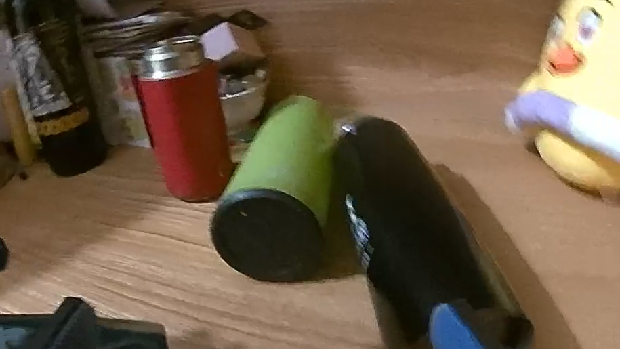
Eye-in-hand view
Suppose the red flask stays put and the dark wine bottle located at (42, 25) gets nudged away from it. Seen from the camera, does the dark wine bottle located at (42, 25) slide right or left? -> left
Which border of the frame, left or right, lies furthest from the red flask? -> right
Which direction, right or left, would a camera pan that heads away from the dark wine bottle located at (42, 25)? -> right
